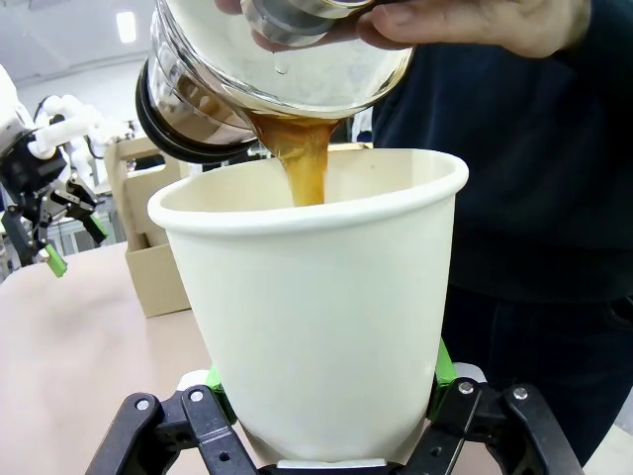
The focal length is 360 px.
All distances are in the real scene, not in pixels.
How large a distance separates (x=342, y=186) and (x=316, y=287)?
77 mm

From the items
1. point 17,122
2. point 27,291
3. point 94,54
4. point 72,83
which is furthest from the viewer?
point 72,83

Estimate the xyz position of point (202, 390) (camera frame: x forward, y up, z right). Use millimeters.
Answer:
(100, -43, -35)

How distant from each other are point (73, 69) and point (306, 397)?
22.572 feet

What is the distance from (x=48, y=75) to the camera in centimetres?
433.8

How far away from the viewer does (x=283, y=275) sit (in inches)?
2.57

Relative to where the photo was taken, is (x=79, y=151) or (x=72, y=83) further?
(x=72, y=83)

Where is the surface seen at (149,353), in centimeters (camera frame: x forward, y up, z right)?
(35.8, -11.7, -18.4)

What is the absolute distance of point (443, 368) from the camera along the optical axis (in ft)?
0.36

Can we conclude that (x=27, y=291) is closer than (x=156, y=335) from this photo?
No

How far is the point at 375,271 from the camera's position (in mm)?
67

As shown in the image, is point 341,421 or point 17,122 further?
point 17,122

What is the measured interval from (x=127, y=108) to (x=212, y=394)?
6.53 m

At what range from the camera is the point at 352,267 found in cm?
6.5

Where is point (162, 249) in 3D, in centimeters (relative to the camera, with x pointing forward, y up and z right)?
(41.1, -0.3, -18.6)

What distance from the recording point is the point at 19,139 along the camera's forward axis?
12.10 inches

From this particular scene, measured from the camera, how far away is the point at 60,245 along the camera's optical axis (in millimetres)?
1700

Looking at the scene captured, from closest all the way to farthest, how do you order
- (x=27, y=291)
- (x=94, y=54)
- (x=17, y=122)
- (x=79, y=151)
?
1. (x=17, y=122)
2. (x=27, y=291)
3. (x=79, y=151)
4. (x=94, y=54)

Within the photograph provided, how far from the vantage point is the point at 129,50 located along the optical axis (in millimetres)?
4635

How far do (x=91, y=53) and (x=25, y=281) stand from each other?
5.42 metres

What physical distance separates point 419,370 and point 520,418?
0.03 metres

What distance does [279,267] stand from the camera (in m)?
0.07

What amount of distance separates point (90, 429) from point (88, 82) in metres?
6.60
